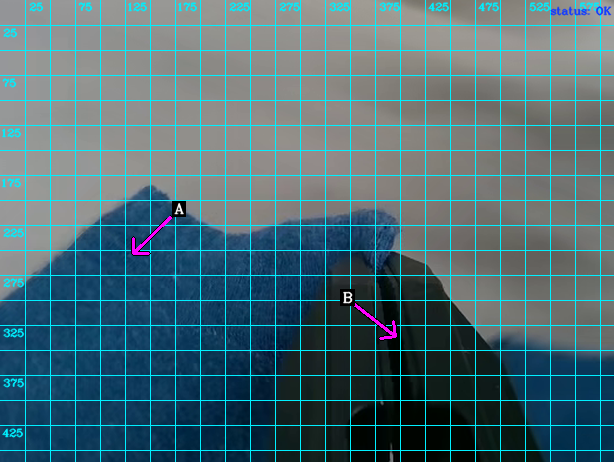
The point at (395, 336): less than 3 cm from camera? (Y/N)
N
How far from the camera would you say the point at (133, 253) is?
Close to 11.9 cm.
